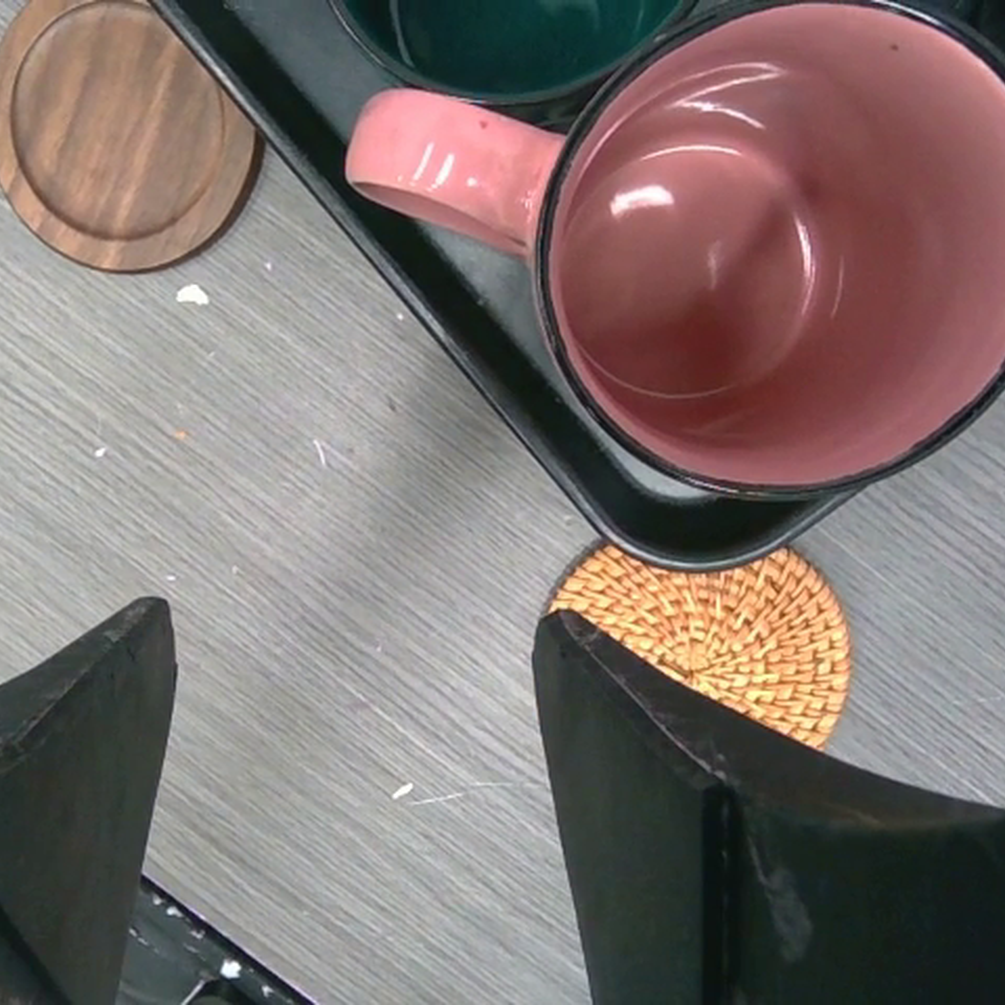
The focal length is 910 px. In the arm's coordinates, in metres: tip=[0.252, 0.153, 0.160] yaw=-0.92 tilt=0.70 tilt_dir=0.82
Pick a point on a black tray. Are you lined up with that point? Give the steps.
Black tray: at (298, 74)
Where the gripper would land, going straight down: (425, 485)
Offset right in the picture ≈ -0.038 m
Offset up in the picture ≈ 0.126 m
Picture right, in the arm's axes = (cos(yaw), sin(yaw)) = (cos(-0.92), sin(-0.92)) = (0.606, -0.796)
Picture up, in the arm's axes = (-sin(yaw), cos(yaw)) = (0.796, 0.606)
Move = offset right × picture right + offset up × picture up = -0.038 × (0.606, -0.796) + 0.126 × (0.796, 0.606) = (0.077, 0.107) m
New position = tip + move = (0.252, 0.153) + (0.077, 0.107) = (0.329, 0.260) m
Length of the move = √(0.077² + 0.107²) = 0.132 m
Lined up (within 0.02 m)? 0.132 ≥ 0.02, so no
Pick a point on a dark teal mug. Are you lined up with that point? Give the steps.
Dark teal mug: at (514, 53)
Where the gripper would land, going straight down: (425, 485)
Offset right in the picture ≈ 0.026 m
Offset up in the picture ≈ 0.128 m
Picture right, in the arm's axes = (cos(yaw), sin(yaw)) = (cos(-0.92), sin(-0.92)) = (0.606, -0.796)
Picture up, in the arm's axes = (-sin(yaw), cos(yaw)) = (0.796, 0.606)
Move = offset right × picture right + offset up × picture up = 0.026 × (0.606, -0.796) + 0.128 × (0.796, 0.606) = (0.118, 0.057) m
New position = tip + move = (0.252, 0.153) + (0.118, 0.057) = (0.370, 0.210) m
Length of the move = √(0.118² + 0.057²) = 0.131 m
Lined up (within 0.02 m)? 0.131 ≥ 0.02, so no
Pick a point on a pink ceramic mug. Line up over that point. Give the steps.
Pink ceramic mug: at (784, 229)
Where the gripper would land, going straight down: (425, 485)
Offset right in the picture ≈ 0.103 m
Offset up in the picture ≈ 0.077 m
Picture right, in the arm's axes = (cos(yaw), sin(yaw)) = (cos(-0.92), sin(-0.92)) = (0.606, -0.796)
Picture up, in the arm's axes = (-sin(yaw), cos(yaw)) = (0.796, 0.606)
Move = offset right × picture right + offset up × picture up = 0.103 × (0.606, -0.796) + 0.077 × (0.796, 0.606) = (0.124, -0.035) m
New position = tip + move = (0.252, 0.153) + (0.124, -0.035) = (0.376, 0.118) m
Length of the move = √(0.124² + (-0.035)²) = 0.129 m
Already lined up (within 0.02 m)? 0.129 ≥ 0.02, so no
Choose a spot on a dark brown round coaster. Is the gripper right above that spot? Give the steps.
Dark brown round coaster: at (118, 130)
Where the gripper would land, going straight down: (425, 485)
Offset right in the picture ≈ -0.096 m
Offset up in the picture ≈ 0.112 m
Picture right, in the arm's axes = (cos(yaw), sin(yaw)) = (cos(-0.92), sin(-0.92)) = (0.606, -0.796)
Picture up, in the arm's axes = (-sin(yaw), cos(yaw)) = (0.796, 0.606)
Move = offset right × picture right + offset up × picture up = -0.096 × (0.606, -0.796) + 0.112 × (0.796, 0.606) = (0.031, 0.144) m
New position = tip + move = (0.252, 0.153) + (0.031, 0.144) = (0.283, 0.297) m
Length of the move = √(0.031² + 0.144²) = 0.147 m
Lined up (within 0.02 m)? 0.147 ≥ 0.02, so no
